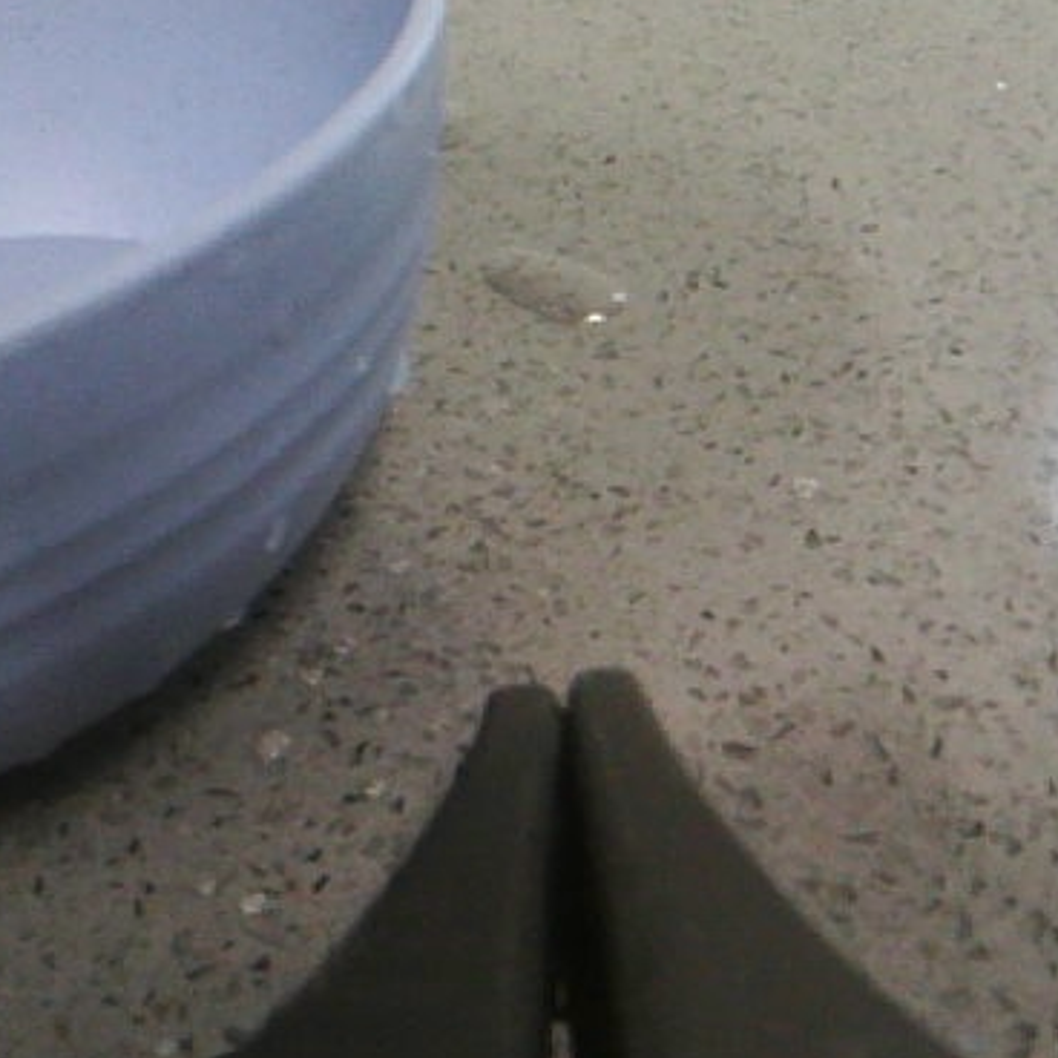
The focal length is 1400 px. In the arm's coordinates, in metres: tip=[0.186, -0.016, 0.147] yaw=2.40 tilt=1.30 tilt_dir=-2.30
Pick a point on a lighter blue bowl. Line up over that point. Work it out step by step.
Lighter blue bowl: pixel (38, 122)
Going straight down, the gripper lands at: (605, 992)
Offset right in the picture ≈ -0.085 m
Offset up in the picture ≈ 0.142 m
Picture right, in the arm's axes = (cos(yaw), sin(yaw)) = (cos(2.40), sin(2.40)) = (-0.737, 0.675)
Picture up, in the arm's axes = (-sin(yaw), cos(yaw)) = (-0.675, -0.737)
Move = offset right * picture right + offset up * picture up = -0.085 * (-0.737, 0.675) + 0.142 * (-0.675, -0.737) = (-0.033, -0.162) m
Target = tip + move = (0.186, -0.016) + (-0.033, -0.162) = (0.153, -0.178) m
Distance to move = sqrt((-0.033)^2 + (-0.162)^2) = 0.165 m
Lined up before moving (within 0.02 m)? 0.165 >= 0.02, so no
